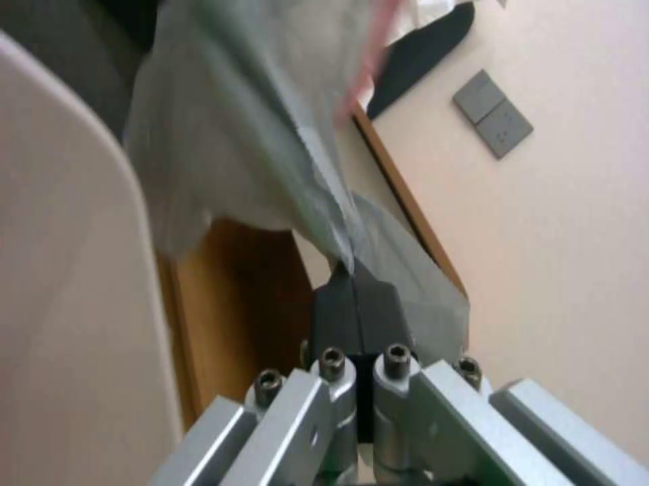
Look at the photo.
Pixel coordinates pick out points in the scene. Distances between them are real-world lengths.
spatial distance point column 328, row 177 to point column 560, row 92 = 33 in.
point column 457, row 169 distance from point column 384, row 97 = 9 in.
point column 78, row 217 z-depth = 8 in.
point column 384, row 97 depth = 34 in.
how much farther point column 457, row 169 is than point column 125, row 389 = 24 in.
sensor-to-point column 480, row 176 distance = 30 in.
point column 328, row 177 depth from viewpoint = 5 in.
